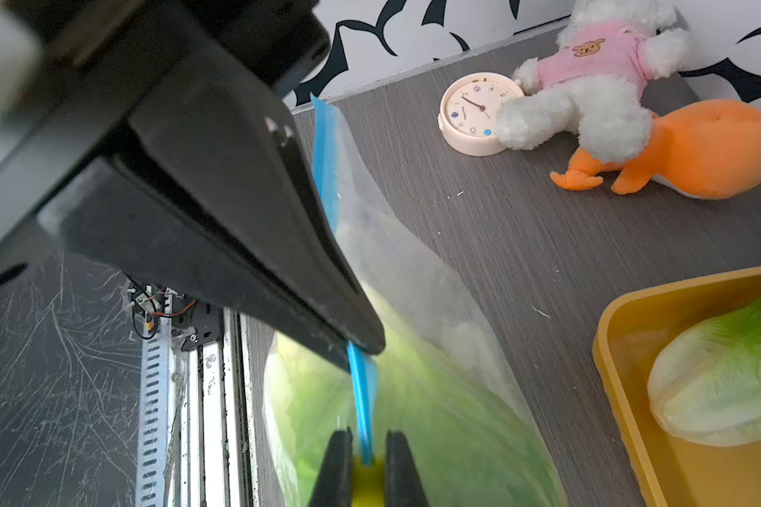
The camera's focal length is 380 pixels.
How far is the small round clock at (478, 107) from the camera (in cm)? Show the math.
Actual span ≈ 13.3 cm
Opposite edges: (462, 152), (491, 73)
Span in pixels = √((491 − 462)² + (152 − 73)²) = 84 px
Distance from the camera = focal length × actual span ÷ span in pixels = 380 × 13.3 ÷ 84 = 60.2 cm
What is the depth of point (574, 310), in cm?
45.4
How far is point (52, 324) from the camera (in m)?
0.56
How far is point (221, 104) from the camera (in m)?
0.07
